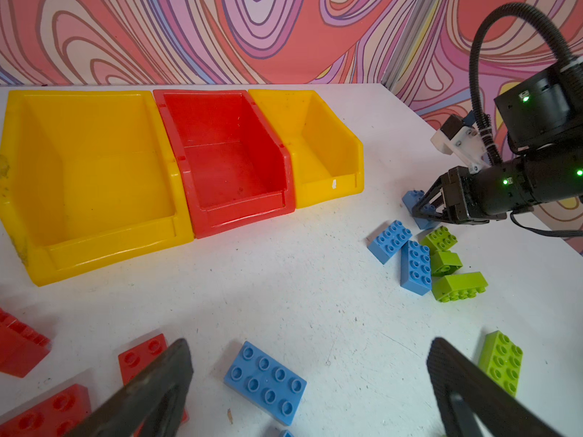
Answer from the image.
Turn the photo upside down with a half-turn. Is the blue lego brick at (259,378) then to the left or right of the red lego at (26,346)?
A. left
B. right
A
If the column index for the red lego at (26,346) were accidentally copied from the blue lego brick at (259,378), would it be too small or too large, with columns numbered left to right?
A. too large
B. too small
A
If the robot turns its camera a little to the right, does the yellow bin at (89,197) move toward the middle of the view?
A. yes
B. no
B
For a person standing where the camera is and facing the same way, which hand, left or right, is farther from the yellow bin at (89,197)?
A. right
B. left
A
